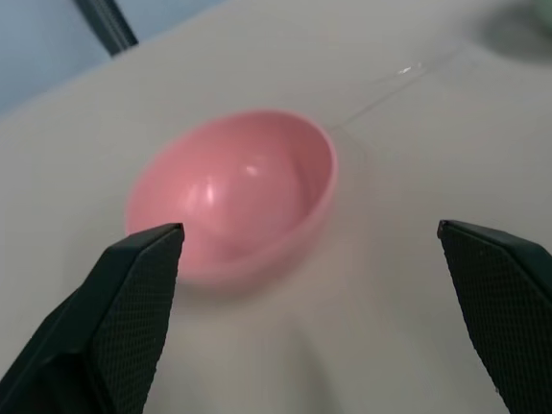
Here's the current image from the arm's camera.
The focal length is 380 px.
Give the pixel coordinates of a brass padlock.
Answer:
Not in frame.
